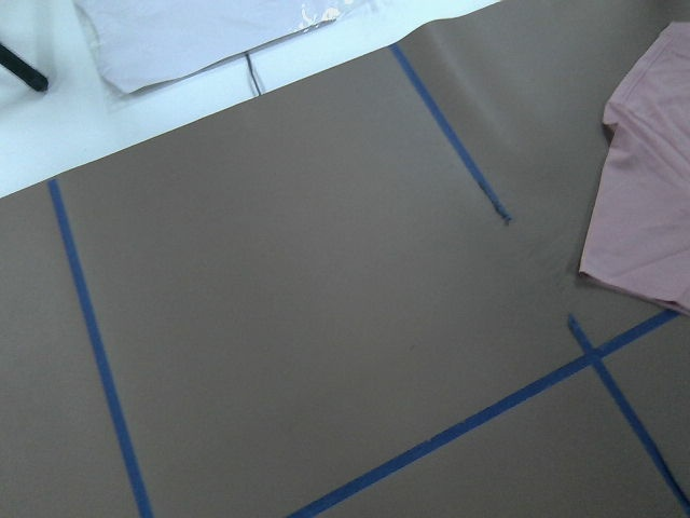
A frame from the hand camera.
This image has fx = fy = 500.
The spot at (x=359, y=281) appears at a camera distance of 49 cm.
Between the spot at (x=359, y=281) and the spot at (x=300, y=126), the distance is 19 cm.
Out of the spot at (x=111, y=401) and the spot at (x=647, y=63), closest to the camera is the spot at (x=111, y=401).
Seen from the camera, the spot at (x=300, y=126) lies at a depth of 55 cm.
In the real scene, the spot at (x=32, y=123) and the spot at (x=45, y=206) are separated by 24 cm, point to point.
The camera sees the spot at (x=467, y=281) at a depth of 49 cm.
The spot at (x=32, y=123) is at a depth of 68 cm.
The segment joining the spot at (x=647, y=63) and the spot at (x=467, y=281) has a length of 36 cm.
